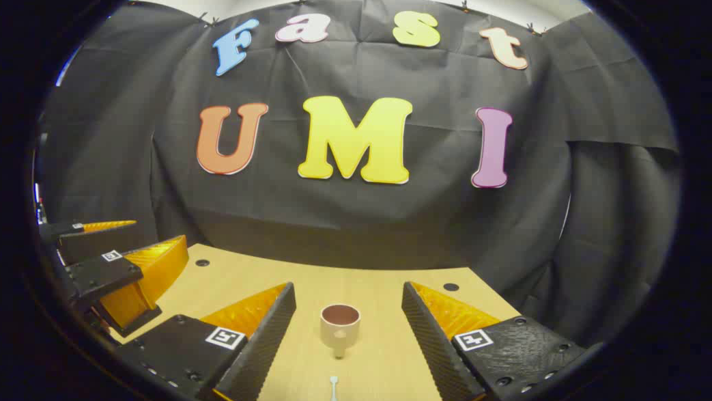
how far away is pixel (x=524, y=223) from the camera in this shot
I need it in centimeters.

Roughly 67.4 centimeters from the viewpoint.

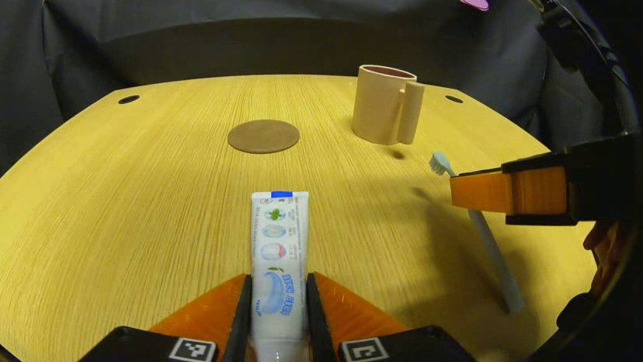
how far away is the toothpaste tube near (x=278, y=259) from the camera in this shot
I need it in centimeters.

Roughly 13.1 centimeters from the viewpoint.

